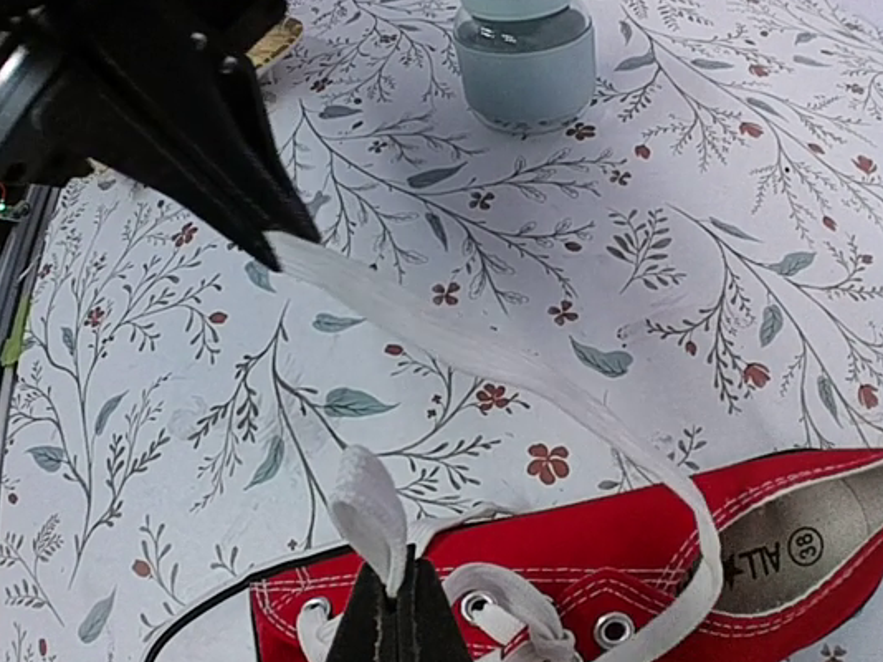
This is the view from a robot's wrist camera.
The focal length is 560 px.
left/right + up/down from the gripper axis to the pale teal jar @ (523, 23) 67 millimetres to the right / 100 millimetres up
From the wrist camera view, how far is the red shoe @ (812, 523) from the fingertips? Approximately 142 millimetres
Is the gripper going to be short of the pale teal jar @ (523, 23) even after moving 480 millimetres in the direction it points? No
